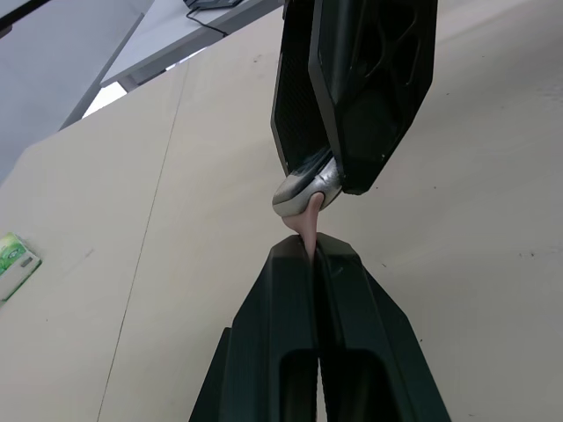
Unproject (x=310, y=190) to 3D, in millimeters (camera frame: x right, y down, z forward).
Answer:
(7, -5, 86)

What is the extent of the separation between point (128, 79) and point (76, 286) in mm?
751

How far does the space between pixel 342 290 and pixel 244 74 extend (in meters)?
0.417

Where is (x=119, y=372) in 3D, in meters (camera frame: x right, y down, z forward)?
(-0.106, 0.106, 0.225)

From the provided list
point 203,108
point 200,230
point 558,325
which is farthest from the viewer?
point 203,108

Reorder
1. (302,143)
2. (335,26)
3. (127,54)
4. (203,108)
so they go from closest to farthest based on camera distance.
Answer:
(335,26)
(302,143)
(203,108)
(127,54)

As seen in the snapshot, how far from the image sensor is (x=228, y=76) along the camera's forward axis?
45.2 cm

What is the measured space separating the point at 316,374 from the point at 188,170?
0.309 metres

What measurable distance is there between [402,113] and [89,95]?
1074 mm

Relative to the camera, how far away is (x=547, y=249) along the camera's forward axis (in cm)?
15.5

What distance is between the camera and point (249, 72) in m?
0.431

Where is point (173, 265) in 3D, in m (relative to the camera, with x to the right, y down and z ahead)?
(-0.083, 0.042, 0.267)

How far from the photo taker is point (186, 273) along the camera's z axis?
25.5 centimetres

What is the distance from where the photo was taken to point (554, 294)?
142 millimetres

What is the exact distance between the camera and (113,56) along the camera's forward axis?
3.701ft

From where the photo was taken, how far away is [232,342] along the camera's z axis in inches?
2.47

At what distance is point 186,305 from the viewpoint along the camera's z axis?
0.235 metres

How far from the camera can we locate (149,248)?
11.61 inches

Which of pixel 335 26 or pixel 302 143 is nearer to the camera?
pixel 335 26

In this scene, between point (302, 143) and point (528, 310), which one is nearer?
point (302, 143)

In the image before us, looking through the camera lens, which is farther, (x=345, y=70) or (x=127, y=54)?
(x=127, y=54)

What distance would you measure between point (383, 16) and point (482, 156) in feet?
0.528

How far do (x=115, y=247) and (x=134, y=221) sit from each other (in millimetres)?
30
